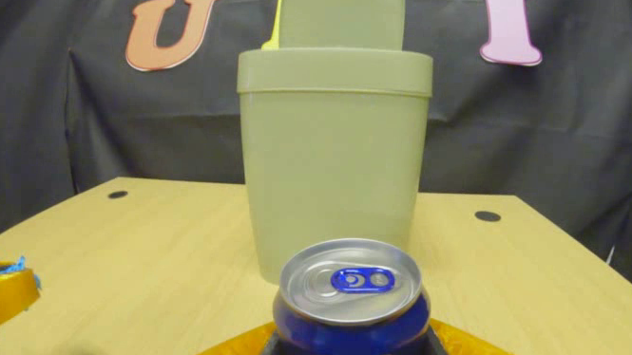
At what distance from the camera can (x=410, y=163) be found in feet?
0.973

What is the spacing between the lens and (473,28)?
0.587 meters

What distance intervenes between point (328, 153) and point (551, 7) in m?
0.785

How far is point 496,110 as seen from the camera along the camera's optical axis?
62.5 centimetres

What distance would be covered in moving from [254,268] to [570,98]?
82.8 centimetres

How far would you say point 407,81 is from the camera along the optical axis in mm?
260

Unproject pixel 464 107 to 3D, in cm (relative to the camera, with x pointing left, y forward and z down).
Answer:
(-34.7, 64.5, -19.5)

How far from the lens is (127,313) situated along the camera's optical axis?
0.871 ft

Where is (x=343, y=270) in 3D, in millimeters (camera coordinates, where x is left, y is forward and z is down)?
(-10, 114, 42)

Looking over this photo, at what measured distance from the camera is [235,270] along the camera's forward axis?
1.229 feet

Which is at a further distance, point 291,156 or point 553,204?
point 553,204

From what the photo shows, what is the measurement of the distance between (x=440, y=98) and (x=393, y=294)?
0.669 m

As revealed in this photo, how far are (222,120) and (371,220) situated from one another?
581 mm

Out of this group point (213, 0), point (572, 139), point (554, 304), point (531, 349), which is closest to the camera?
point (531, 349)

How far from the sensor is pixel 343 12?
405 mm

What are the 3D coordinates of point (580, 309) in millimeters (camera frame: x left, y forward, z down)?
(-312, 225, 181)

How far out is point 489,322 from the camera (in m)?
0.249

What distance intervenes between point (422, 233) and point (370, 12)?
1.376 feet

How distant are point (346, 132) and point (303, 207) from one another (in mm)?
97

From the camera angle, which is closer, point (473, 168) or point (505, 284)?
point (505, 284)

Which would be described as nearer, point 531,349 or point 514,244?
point 531,349

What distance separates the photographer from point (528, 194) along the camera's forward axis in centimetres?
64.8

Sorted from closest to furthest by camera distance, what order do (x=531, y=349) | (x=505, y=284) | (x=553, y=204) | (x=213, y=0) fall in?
(x=531, y=349) → (x=505, y=284) → (x=553, y=204) → (x=213, y=0)
